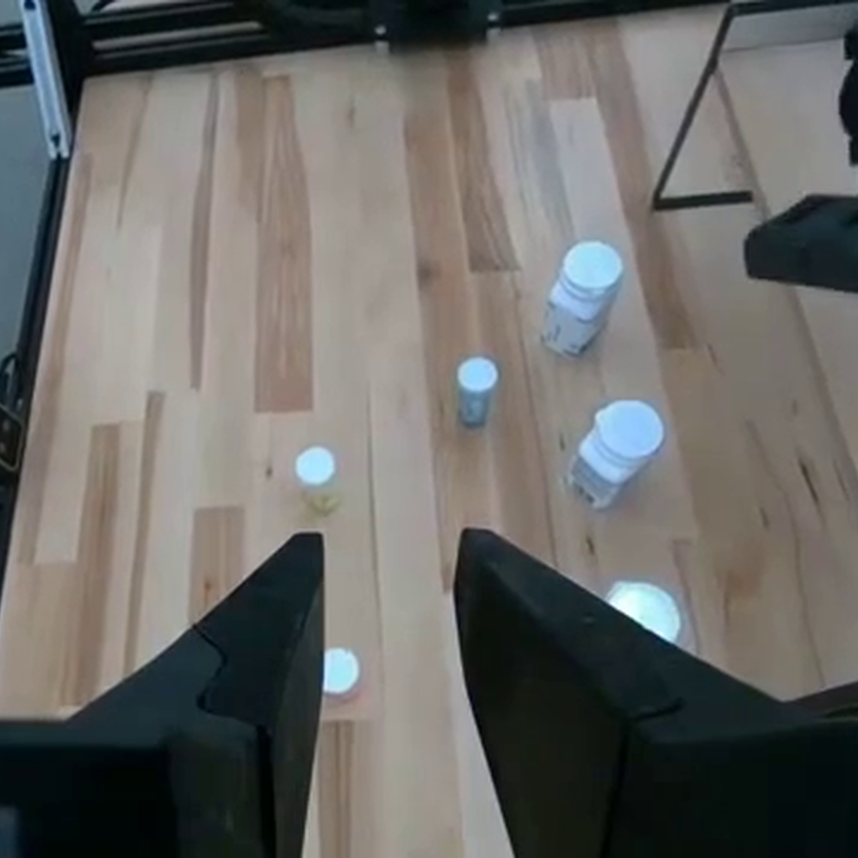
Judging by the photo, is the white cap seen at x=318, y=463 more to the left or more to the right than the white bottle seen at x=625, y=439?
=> Left
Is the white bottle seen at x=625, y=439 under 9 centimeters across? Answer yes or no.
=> Yes
